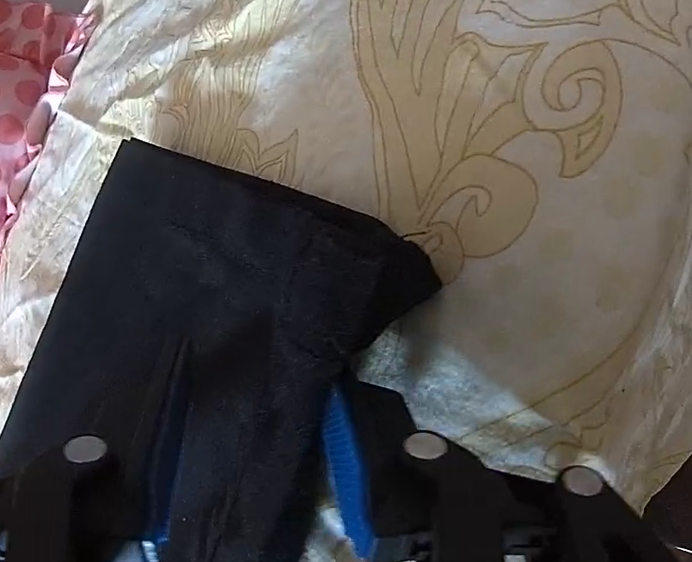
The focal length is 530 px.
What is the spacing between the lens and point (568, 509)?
0.232 feet

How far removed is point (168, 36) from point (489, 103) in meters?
0.199

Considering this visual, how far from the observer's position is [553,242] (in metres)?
0.105

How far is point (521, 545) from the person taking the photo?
0.073 metres

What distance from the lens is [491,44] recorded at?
12.3cm

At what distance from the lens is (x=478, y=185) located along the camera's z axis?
118 mm

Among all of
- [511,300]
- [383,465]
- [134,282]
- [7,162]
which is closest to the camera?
[383,465]

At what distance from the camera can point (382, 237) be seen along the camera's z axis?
0.120 m

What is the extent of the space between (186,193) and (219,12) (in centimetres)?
10.8

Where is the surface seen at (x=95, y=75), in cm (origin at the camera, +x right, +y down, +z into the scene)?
(-17.1, -14.2, 31.8)

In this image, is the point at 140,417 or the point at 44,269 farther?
the point at 44,269

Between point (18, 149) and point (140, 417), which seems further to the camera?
point (18, 149)

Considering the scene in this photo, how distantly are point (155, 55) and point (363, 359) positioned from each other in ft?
0.699

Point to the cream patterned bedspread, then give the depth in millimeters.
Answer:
(511, 42), 119 millimeters

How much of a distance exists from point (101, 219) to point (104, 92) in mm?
144

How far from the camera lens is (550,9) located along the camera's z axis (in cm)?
11.4

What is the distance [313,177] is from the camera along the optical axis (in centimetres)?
15.3

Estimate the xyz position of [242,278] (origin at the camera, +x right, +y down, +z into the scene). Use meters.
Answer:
(-0.028, 0.000, 0.141)

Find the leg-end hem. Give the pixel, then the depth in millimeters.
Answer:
[254,274], 139 millimeters
